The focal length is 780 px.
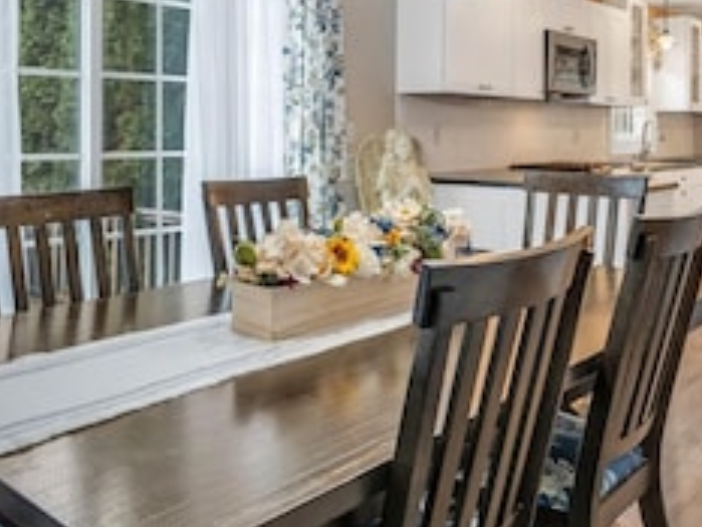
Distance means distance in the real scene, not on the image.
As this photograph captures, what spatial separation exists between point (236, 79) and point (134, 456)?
2425 mm

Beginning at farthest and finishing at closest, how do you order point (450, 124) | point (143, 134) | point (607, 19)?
point (607, 19) > point (450, 124) > point (143, 134)

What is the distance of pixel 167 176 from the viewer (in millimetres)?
3312

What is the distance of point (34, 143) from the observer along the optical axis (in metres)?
2.82

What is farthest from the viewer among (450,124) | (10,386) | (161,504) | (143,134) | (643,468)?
(450,124)

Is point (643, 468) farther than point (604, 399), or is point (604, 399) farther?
point (643, 468)

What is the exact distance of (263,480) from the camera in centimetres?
114

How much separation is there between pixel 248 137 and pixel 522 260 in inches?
98.5

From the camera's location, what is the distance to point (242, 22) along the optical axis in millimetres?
3338

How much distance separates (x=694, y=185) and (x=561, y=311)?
6.18m

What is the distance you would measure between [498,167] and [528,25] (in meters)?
1.01

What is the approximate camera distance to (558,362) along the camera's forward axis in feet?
4.53

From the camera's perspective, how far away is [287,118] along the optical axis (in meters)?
3.59

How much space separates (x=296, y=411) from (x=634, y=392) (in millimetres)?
758

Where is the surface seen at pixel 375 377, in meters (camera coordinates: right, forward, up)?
(0.04, 1.58, -0.21)

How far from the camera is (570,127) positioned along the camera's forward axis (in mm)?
6182

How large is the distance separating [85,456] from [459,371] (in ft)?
1.85

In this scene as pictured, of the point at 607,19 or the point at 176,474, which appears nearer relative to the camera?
the point at 176,474

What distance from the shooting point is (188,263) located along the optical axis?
11.0ft

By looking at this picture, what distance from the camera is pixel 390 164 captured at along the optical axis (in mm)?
3953

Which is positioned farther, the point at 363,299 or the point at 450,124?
the point at 450,124

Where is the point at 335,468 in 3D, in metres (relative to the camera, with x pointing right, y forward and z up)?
(-0.03, 1.18, -0.28)

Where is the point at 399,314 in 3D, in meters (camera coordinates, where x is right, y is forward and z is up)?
(0.12, 2.02, -0.11)
